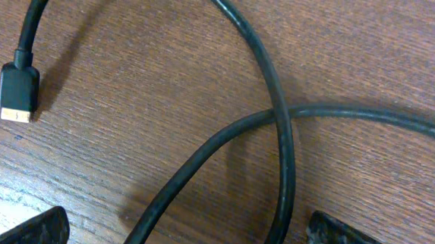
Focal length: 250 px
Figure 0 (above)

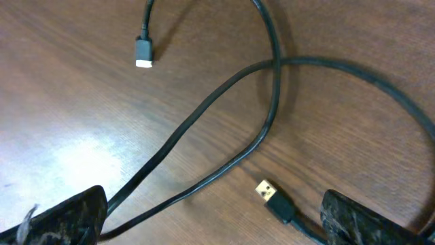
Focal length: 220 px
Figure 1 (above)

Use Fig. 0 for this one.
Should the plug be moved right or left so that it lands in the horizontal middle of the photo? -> right
